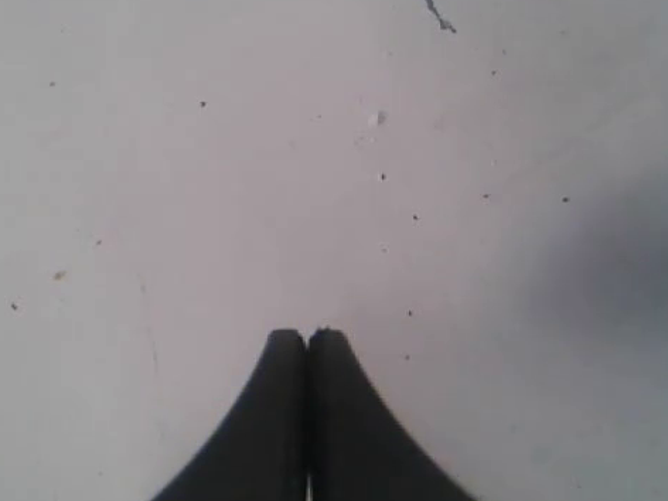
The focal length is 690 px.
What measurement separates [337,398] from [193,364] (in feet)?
0.285

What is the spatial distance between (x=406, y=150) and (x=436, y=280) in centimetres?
3.3

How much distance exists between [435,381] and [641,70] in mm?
89

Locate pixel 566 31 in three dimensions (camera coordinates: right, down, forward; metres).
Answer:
(0.058, -0.054, 0.174)

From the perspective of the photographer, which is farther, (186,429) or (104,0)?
(104,0)

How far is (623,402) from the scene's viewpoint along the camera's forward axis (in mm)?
158

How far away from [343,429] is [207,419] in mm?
90

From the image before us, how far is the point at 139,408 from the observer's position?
17.2 centimetres

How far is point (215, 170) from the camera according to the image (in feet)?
0.591

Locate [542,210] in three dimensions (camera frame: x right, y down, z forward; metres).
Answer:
(0.049, -0.010, 0.167)

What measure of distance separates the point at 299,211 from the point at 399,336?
3.9 cm

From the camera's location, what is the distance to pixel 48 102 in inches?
7.49

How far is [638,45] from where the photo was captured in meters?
0.171

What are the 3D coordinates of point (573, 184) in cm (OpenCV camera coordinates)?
(5.6, -1.6, 16.7)

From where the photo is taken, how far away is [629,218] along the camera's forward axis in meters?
0.164

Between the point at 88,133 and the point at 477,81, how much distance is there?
0.105m

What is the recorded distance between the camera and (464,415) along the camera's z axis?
16.2 centimetres

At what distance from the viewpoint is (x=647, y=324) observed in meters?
0.160

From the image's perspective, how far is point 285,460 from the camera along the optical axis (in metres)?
0.079

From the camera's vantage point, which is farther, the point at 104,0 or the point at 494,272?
the point at 104,0
